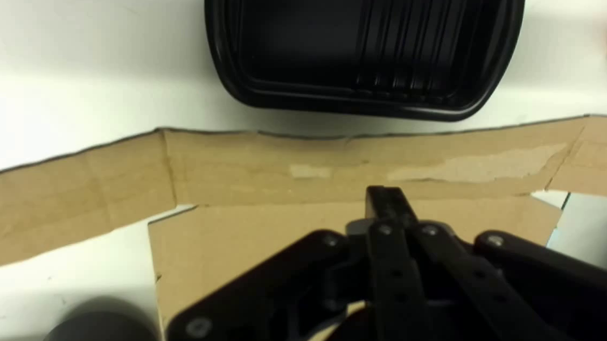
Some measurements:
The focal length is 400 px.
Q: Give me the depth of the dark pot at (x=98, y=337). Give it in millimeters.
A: 349 millimeters
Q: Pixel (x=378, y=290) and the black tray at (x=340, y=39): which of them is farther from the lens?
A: the black tray at (x=340, y=39)
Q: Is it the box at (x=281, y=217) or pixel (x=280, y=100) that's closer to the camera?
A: the box at (x=281, y=217)
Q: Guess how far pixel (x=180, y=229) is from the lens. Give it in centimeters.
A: 22.6 centimeters
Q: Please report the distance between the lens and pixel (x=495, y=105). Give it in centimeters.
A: 38.0 centimeters
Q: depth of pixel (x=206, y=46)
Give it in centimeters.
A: 31.7 centimeters
